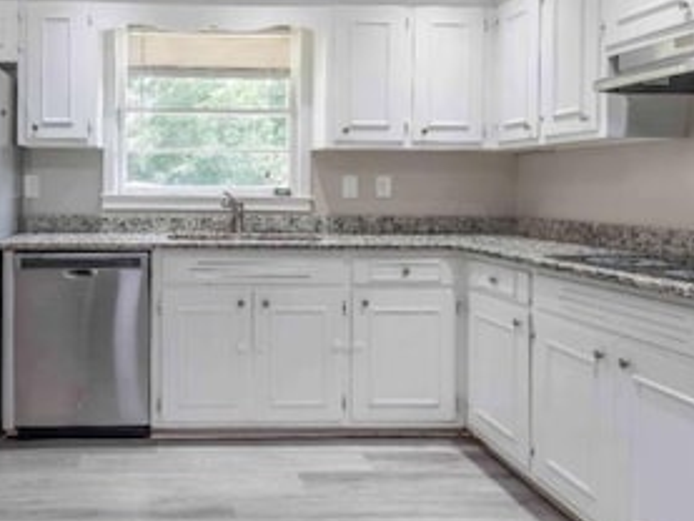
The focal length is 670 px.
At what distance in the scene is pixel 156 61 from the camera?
346cm

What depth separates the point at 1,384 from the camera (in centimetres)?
289

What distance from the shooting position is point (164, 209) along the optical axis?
3483 mm

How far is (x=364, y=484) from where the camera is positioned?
2.88 metres

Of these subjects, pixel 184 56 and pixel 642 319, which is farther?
pixel 184 56

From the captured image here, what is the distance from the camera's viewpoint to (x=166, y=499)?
8.41 feet

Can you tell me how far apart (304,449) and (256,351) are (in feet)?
1.53

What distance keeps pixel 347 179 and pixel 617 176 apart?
125 centimetres

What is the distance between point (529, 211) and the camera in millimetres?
3885

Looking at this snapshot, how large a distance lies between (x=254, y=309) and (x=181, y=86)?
4.34 feet

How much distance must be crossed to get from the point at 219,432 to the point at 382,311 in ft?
3.08

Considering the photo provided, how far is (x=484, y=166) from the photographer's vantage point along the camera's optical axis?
3.95 m

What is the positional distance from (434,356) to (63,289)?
1.74 meters

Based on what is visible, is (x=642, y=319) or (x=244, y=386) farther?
(x=244, y=386)

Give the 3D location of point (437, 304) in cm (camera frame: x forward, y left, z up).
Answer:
(338, -37, -18)

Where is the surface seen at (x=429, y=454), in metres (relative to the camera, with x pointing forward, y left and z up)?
(3.26, -0.30, -0.82)

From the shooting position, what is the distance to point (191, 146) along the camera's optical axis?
11.8ft

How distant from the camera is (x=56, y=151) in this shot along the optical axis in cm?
332

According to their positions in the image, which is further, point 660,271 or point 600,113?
point 600,113

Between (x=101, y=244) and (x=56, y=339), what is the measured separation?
1.57 feet

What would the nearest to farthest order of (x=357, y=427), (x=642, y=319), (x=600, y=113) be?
1. (x=642, y=319)
2. (x=600, y=113)
3. (x=357, y=427)

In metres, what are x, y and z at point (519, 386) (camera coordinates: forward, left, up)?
(2.95, -0.61, -0.46)

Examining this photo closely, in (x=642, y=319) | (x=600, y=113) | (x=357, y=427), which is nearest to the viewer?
(x=642, y=319)
